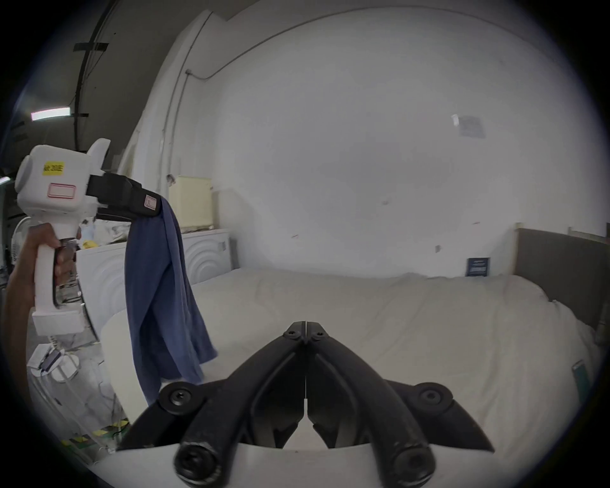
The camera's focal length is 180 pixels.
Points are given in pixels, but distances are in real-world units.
The distance from the point at 262,190 to the point at 464,235 is 150 cm.
The estimated depth of the point at 262,190 from the camera is 142 cm.
Out of the point at 277,181 and the point at 359,258, the one further from the camera is the point at 277,181.
The additional distance from the camera to the point at 276,171, beyond the point at 364,312, is 71 cm.
Looking through the camera, the point at 202,251 is about 122 cm away.
The distance between the lens and the point at 464,235 is 81 cm.
